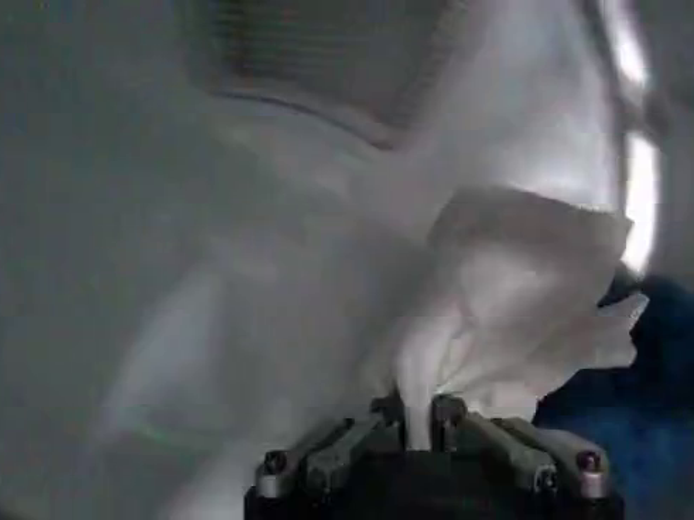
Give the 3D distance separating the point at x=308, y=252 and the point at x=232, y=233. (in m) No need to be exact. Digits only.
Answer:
0.05
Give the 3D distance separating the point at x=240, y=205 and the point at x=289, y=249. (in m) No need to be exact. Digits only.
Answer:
0.04
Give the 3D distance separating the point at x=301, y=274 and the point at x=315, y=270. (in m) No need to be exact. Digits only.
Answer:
0.01
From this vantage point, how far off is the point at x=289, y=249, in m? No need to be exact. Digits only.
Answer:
0.29
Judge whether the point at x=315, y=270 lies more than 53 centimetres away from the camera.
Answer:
no
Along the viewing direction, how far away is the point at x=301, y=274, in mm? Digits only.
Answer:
293
